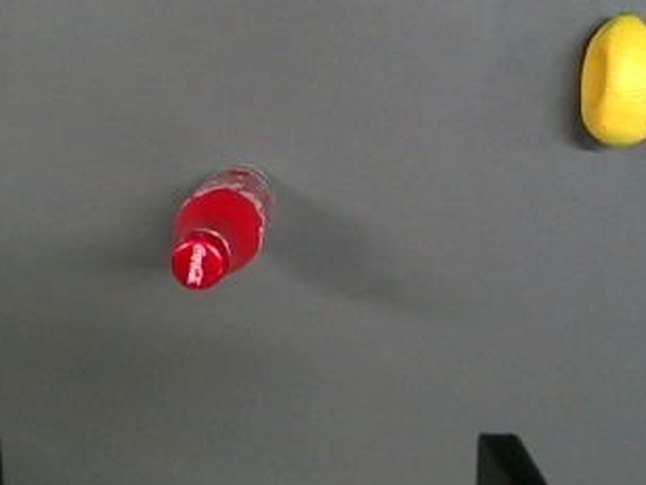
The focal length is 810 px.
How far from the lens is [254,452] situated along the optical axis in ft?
2.07

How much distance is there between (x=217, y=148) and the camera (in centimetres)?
57.7

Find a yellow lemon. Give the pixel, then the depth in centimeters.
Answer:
(621, 78), 51.6 centimeters

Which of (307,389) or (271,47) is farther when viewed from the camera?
(307,389)

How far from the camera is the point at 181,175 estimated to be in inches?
22.92

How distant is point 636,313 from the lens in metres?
0.60

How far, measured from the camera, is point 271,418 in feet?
2.04

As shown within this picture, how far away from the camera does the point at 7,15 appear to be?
0.56 metres

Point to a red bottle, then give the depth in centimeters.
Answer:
[217, 234], 41.5 centimeters

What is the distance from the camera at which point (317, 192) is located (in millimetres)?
584

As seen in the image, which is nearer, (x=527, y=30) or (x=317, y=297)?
(x=527, y=30)

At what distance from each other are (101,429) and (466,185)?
332 mm

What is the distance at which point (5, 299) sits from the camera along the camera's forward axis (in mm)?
605

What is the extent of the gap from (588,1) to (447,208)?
173 mm

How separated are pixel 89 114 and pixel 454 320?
1.002 feet

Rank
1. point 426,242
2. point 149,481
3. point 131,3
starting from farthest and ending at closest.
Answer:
point 149,481, point 426,242, point 131,3

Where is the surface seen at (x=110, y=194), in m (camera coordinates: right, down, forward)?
(-0.157, -0.036, 0.586)

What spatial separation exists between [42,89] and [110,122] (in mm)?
55

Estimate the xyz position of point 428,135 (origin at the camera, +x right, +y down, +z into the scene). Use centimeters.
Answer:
(7.5, -7.7, 57.4)
